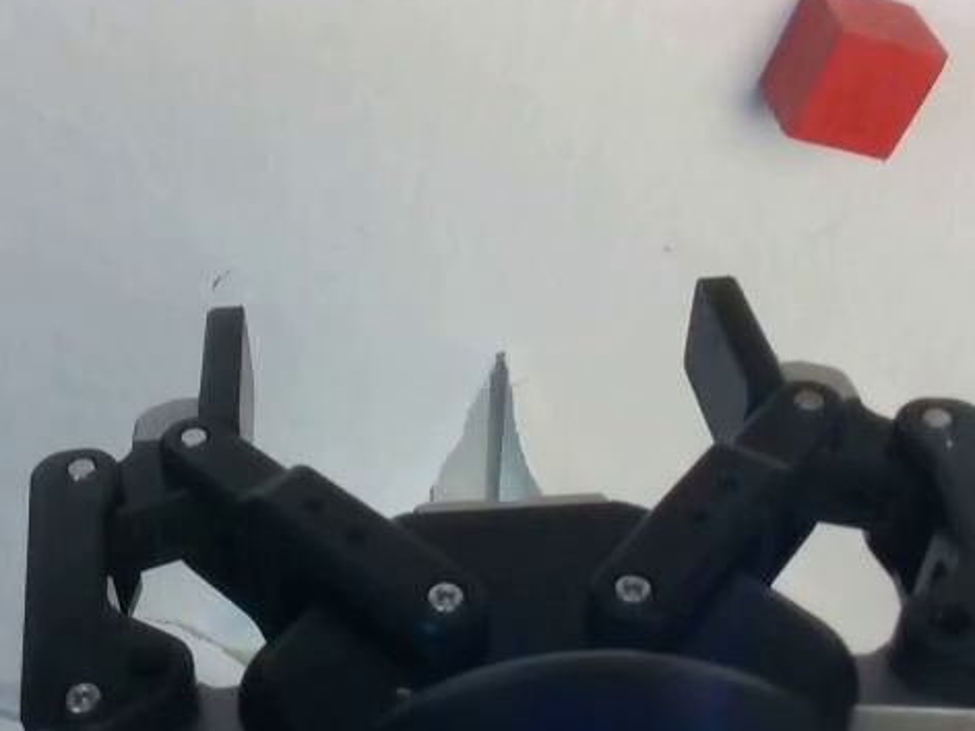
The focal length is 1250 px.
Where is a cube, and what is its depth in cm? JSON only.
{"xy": [854, 67], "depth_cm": 51.0}
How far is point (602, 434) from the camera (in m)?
0.720
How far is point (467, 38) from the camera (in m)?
0.558
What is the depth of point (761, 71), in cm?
56.6
